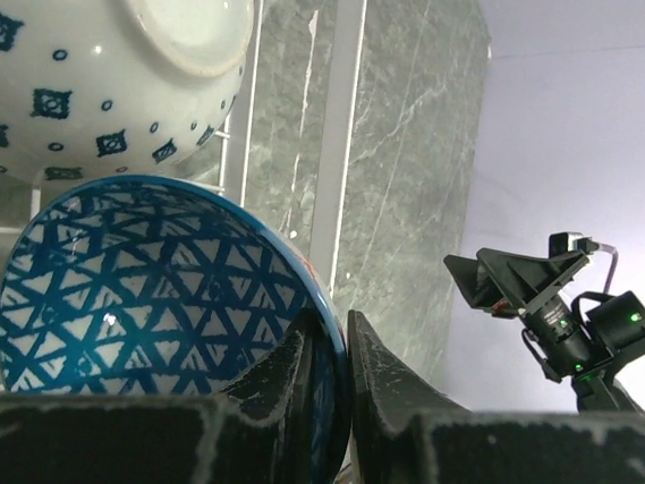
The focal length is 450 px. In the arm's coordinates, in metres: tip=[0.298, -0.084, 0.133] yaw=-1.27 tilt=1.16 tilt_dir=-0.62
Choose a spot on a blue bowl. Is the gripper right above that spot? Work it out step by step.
Blue bowl: pixel (145, 287)
Spot straight below the gripper: (256, 299)
Offset right in the picture ≈ -0.016 m
Offset up in the picture ≈ 0.002 m
Picture right, in the arm's axes = (cos(yaw), sin(yaw)) = (cos(-1.27), sin(-1.27)) = (0.296, -0.955)
Picture up, in the arm's axes = (-sin(yaw), cos(yaw)) = (0.955, 0.296)
Move = offset right · picture right + offset up · picture up = -0.016 · (0.296, -0.955) + 0.002 · (0.955, 0.296) = (-0.003, 0.016) m
Target = tip + move = (0.298, -0.084) + (-0.003, 0.016) = (0.295, -0.068) m
Length of the move = √((-0.003)² + 0.016²) = 0.016 m
Lined up (within 0.02 m)? 0.016 < 0.02, so yes
